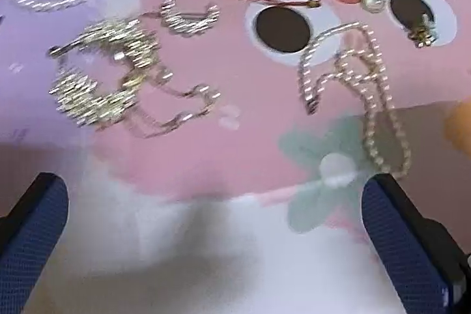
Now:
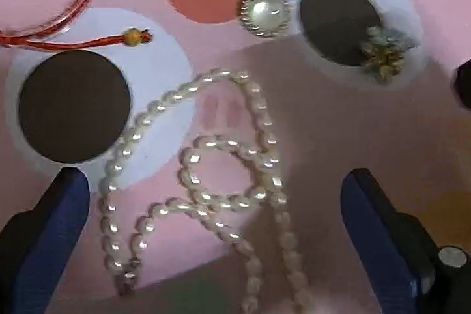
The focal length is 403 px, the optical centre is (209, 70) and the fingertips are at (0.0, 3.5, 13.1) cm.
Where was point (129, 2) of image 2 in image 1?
out of view
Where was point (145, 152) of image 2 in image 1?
[320, 52]
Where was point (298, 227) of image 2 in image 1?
[393, 94]
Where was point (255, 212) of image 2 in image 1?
[371, 84]
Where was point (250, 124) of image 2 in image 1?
[368, 47]
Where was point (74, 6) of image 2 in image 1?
out of view
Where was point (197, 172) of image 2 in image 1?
[344, 63]
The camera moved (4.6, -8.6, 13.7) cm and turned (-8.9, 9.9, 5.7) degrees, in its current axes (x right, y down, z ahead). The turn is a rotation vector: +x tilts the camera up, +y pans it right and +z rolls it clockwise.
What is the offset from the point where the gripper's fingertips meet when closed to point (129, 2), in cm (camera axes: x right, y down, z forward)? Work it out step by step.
Same point in image 1: out of view, so can't triangulate
Estimated depth: about 15.4 cm
Right of the camera = (x - centre x) * depth / focal length = (129 - 209) * 15.4 / 403 = -3.1 cm
Down from the camera = (y - centre y) * depth / focal length = (2 - 70) * 15.4 / 403 = -2.6 cm
From the fingertips = (right, down, depth) - fingertips = (-3.1, -2.6, 15.4) - (0.0, 3.5, 13.1) = (-3.1, -6.1, 2.3) cm
Would closing now pinch that exact spot? no
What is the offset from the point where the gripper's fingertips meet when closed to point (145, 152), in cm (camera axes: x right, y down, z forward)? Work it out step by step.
Same point in image 1: (320, 52)
Lens distortion: small
Corrected for the turn = (320, 52) rotated by (8.9, -9.9, -5.7) degrees = (244, -18)
Shift in y = -18 - 152 = -170 px
Pixels from centre = -18 - 70 = -88 px
Depth = (focal length * move down - pixels from centre * move ahead) / shift = (403 * (-8.6) - (-88) * 13.7) / (-170) = (-3465.8 - (-1205.6)) / (-170) = -2260.2 / (-170) = 13.3 cm
Right of the camera = (x - centre x) * depth / focal length = (145 - 209) * 13.3 / 403 = -2.1 cm
Down from the camera = (y - centre y) * depth / focal length = (152 - 70) * 13.3 / 403 = 2.7 cm
From the fingertips = (right, down, depth) - fingertips = (-2.1, 2.7, 13.3) - (0.0, 3.5, 13.1) = (-2.1, -0.8, 0.2) cm
Would closing now pinch that exact spot? maybe
